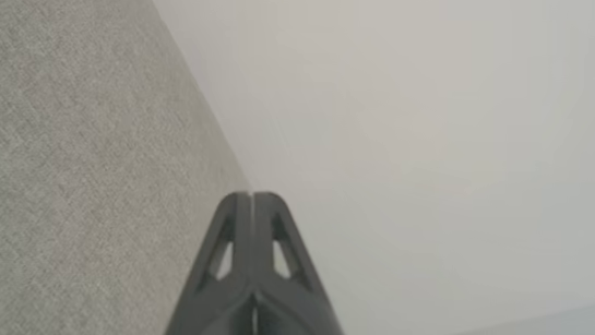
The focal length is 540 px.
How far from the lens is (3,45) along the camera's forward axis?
0.654 ft

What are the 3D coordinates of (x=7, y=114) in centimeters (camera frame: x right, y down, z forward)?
(-10.9, -2.0, 19.2)

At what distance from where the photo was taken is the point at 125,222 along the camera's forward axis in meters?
0.23

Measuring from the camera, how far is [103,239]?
21.8cm

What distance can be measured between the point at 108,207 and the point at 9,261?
0.06 m

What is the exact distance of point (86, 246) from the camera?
209mm

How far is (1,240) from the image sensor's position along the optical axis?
17.6 cm

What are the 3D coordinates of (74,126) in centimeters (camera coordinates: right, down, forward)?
(-9.6, -1.8, 22.3)

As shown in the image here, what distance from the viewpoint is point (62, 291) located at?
192mm

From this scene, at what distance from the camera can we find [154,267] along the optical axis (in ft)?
0.80

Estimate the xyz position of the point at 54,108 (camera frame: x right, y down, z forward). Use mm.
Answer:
(-102, -25, 215)

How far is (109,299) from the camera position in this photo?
0.696 feet

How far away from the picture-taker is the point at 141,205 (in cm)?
24.9
